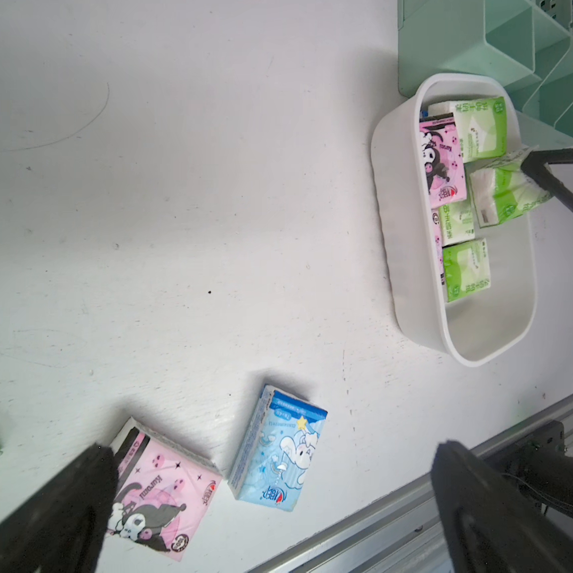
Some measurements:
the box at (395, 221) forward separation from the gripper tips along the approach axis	9.2 inches
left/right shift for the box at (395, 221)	4.3 inches to the right
